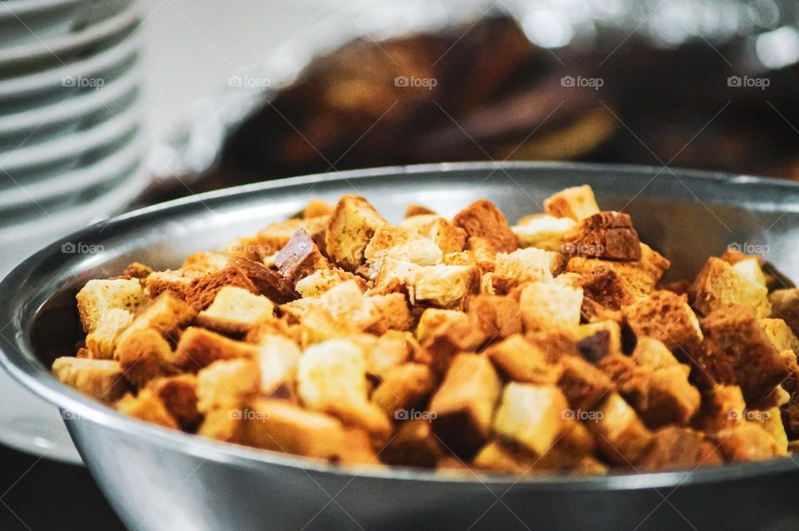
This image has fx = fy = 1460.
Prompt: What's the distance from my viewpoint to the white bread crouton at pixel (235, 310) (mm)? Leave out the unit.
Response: 357

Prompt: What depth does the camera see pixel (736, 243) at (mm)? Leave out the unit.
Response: 453

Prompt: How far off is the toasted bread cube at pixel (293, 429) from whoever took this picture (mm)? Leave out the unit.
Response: 295

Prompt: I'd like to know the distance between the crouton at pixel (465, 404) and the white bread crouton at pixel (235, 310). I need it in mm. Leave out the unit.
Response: 81

